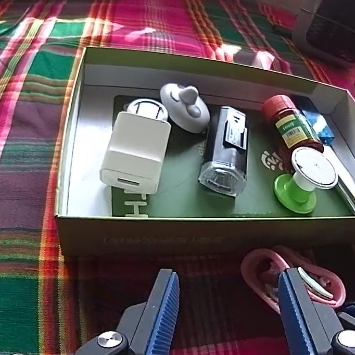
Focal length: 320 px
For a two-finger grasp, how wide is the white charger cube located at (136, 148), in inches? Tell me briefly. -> 1.3 inches or so.
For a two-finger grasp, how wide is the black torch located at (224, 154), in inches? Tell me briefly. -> 1.0 inches or so.
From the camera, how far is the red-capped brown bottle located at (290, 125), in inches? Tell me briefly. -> Looks like 8.9 inches.
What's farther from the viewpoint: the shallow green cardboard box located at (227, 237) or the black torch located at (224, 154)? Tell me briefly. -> That's the black torch.
